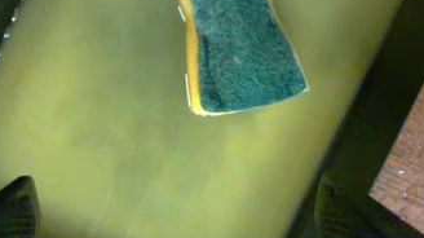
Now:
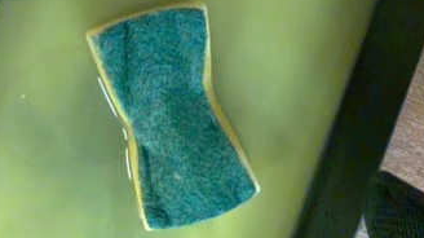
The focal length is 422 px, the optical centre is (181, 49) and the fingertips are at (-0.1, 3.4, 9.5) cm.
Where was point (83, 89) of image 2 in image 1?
out of view
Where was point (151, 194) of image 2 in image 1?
[208, 78]
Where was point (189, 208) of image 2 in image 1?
[243, 93]
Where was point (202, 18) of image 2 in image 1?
out of view
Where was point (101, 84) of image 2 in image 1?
out of view
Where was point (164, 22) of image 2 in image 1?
out of view
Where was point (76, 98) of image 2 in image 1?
out of view
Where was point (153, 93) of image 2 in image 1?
out of view
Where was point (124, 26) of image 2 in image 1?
out of view
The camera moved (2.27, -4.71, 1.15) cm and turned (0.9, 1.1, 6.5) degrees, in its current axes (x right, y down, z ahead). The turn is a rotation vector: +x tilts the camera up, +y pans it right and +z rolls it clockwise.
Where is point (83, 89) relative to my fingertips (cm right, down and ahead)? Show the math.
In image 1: out of view, so can't triangulate
Depth by eye ≈ 19.9 cm
Right of the camera = (x - centre x) * depth / focal length = (83 - 181) * 19.9 / 422 = -4.6 cm
Down from the camera = (y - centre y) * depth / focal length = (89 - 49) * 19.9 / 422 = 1.9 cm
Offset = (right, down, depth) - fingertips = (-4.6, 1.9, 19.9) - (-0.1, 3.4, 9.5) = (-4.5, -1.5, 10.4) cm
Is that point where the fingertips would close? no
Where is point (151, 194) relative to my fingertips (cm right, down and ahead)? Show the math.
In image 1: (208, 78)
Lens distortion: small
Without the rotation = (208, 78) rotated by (-0.9, -1.1, -6.5) degrees = (203, 82)
Shift in y = 82 - 194 = -112 px
Pixels from centre = 82 - 49 = 33 px
Depth = (focal length * move down - pixels from centre * move ahead) / shift = (422 * (-4.71) - 33 * 1.15) / (-112) = (-1987.62 - 37.95) / (-112) = -2025.57 / (-112) = 18.1 cm
Right of the camera = (x - centre x) * depth / focal length = (151 - 181) * 18.1 / 422 = -1.3 cm
Down from the camera = (y - centre y) * depth / focal length = (194 - 49) * 18.1 / 422 = 6.2 cm
Offset = (right, down, depth) - fingertips = (-1.3, 6.2, 18.1) - (-0.1, 3.4, 9.5) = (-1.2, 2.8, 8.6) cm
Is that point where the fingertips would close? no
